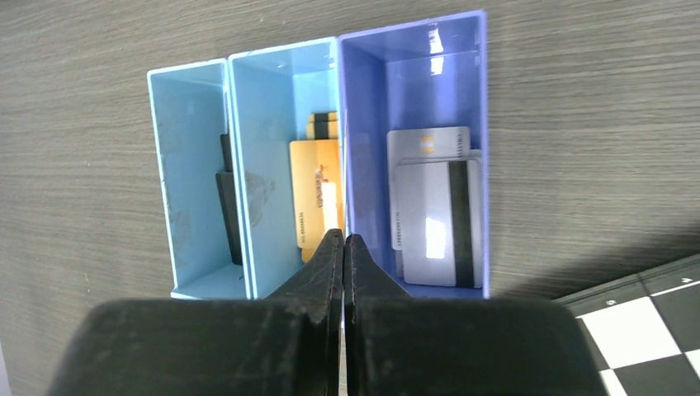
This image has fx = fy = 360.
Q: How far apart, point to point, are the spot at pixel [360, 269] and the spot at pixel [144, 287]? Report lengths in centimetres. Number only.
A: 38.6
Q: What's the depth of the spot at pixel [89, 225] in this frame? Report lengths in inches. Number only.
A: 16.3
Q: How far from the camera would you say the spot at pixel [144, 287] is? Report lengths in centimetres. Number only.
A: 39.6
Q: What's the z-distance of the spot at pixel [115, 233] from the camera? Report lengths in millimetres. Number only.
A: 399
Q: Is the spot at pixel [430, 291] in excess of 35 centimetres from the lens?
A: No
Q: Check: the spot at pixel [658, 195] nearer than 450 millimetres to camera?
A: Yes
